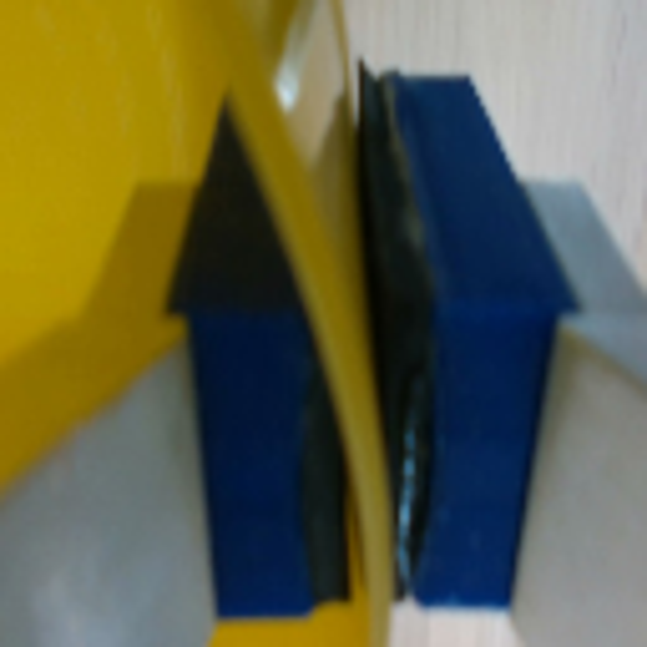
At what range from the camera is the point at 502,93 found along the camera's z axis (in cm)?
30.0

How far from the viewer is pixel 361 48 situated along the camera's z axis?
29.6 cm

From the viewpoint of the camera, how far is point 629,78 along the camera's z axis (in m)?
0.294

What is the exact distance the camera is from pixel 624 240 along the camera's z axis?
323 millimetres

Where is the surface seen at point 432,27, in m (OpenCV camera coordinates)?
(0.050, -0.102, 0.291)

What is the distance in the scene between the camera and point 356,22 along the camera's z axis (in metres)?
0.292

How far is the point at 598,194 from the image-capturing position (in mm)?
315

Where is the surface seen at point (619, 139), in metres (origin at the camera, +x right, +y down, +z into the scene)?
(0.142, -0.066, 0.304)

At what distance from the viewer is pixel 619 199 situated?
31.5 cm

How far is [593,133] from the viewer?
304 millimetres

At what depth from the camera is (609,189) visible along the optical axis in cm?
31.3
